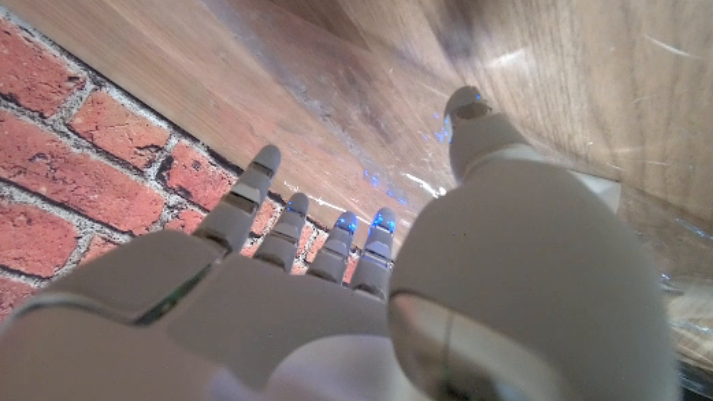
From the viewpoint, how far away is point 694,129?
0.424ft

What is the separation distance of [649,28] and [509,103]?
54 mm

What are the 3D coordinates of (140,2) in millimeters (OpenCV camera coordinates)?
(-139, -118, 191)

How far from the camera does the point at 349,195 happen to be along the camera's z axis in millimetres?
376

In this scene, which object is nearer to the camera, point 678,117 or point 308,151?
point 678,117

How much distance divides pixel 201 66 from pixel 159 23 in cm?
3.6

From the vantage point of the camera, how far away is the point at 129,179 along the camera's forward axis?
362mm

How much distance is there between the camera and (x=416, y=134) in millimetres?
206

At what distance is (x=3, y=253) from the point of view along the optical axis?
0.952ft

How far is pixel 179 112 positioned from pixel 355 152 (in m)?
0.229

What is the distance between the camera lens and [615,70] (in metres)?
0.120

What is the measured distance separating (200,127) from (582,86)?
1.215 ft

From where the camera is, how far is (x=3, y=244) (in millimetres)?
290

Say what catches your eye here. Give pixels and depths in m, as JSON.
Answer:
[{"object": "red brick wall", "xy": [23, 152], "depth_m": 0.294}, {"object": "cellophane", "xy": [543, 125], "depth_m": 0.158}]

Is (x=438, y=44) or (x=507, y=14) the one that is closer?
(x=507, y=14)

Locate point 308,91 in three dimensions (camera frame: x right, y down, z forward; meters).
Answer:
(-0.033, -0.070, 0.209)

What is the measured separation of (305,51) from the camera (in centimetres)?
17.4

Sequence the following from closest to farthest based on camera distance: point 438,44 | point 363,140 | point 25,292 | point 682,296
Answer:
point 438,44
point 363,140
point 682,296
point 25,292
